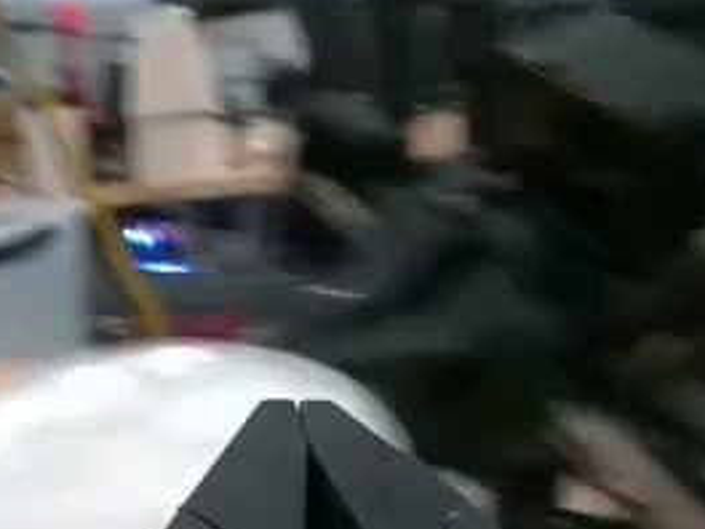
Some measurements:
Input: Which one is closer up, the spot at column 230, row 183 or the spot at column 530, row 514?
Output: The spot at column 530, row 514
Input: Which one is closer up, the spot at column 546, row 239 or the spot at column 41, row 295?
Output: The spot at column 546, row 239
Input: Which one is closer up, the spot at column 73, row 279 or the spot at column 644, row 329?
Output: The spot at column 644, row 329
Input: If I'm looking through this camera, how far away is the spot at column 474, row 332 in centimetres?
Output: 24.3 cm
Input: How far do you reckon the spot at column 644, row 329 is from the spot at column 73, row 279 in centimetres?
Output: 76.1 cm
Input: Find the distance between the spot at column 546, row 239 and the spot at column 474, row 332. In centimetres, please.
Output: 3.8 cm
